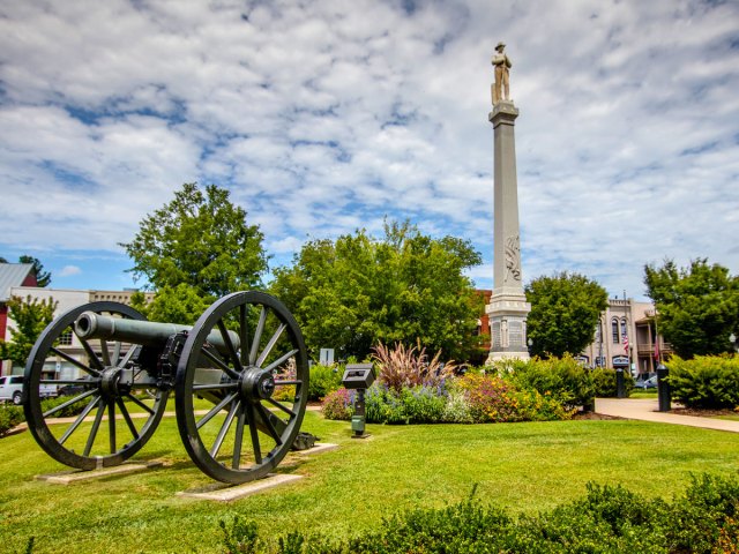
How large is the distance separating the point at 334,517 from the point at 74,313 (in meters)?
4.18

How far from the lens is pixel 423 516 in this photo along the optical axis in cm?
402

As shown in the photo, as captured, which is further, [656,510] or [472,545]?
[656,510]

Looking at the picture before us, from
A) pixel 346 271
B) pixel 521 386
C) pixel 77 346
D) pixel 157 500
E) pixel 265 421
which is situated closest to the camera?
pixel 157 500

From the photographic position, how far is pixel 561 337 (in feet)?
137

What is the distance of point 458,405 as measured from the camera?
515 inches

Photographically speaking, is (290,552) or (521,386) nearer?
(290,552)

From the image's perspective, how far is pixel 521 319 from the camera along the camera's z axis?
70.4 ft

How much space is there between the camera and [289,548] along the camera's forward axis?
3469mm

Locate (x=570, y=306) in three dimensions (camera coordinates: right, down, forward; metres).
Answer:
(14.69, 2.15, 41.94)

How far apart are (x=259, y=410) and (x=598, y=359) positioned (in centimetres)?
5708

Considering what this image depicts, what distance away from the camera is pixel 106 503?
5531 mm

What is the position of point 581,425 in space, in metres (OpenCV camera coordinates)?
(4.44, 3.11, 12.05)

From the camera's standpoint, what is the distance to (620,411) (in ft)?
52.5

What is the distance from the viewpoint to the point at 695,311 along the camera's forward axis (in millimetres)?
31688

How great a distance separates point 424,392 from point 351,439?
345cm

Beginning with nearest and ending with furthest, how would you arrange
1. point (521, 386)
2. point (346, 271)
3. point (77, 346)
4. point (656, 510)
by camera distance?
point (656, 510) → point (521, 386) → point (346, 271) → point (77, 346)

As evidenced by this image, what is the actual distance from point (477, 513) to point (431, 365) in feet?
33.5

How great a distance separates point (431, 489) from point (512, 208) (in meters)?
17.4

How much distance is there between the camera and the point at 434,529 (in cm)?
378

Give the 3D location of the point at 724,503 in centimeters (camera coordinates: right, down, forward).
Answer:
(283, 181, 458)

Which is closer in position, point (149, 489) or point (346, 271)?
point (149, 489)

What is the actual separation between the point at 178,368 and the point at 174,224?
2835 cm
